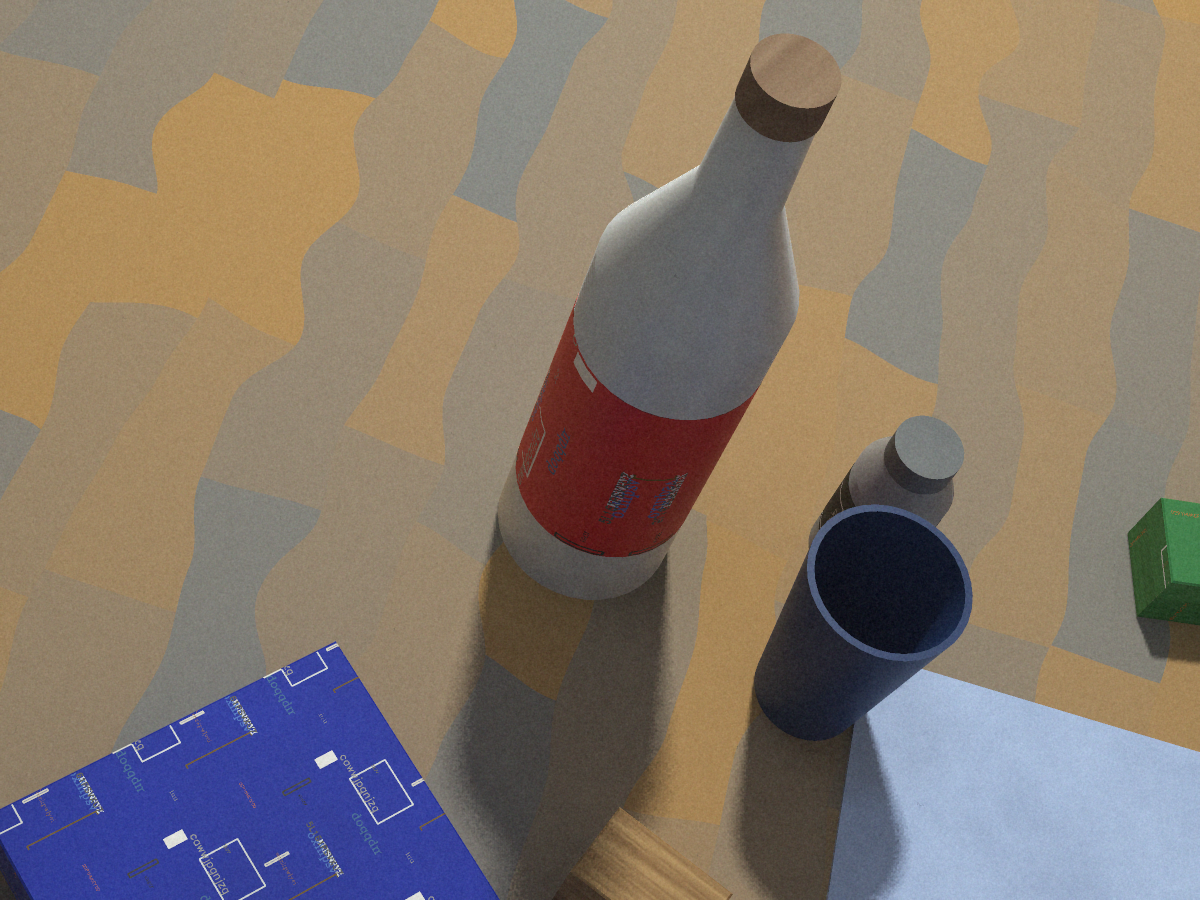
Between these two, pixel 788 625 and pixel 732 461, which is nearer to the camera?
pixel 788 625

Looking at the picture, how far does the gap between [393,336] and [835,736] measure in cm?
26.1

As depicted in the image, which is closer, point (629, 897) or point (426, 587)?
point (629, 897)

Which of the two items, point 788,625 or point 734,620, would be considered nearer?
point 788,625

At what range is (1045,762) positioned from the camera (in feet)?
2.953

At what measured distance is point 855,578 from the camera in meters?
0.858

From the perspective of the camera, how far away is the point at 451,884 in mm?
782

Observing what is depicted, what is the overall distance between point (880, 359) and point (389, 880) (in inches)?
14.25

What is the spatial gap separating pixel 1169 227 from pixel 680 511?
37.6 centimetres

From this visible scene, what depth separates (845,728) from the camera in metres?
0.874

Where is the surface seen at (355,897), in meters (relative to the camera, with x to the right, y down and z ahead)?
(-0.090, 0.164, 0.771)

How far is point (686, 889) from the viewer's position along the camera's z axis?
789 millimetres

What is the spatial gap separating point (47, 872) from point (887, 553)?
343mm

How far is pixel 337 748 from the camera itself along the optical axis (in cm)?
79.8

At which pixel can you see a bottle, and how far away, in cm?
(668, 342), 73.1 cm

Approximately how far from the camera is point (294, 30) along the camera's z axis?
3.314ft

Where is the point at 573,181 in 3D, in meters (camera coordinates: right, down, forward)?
(-0.013, -0.128, 1.003)

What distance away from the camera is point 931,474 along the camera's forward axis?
2.789 feet
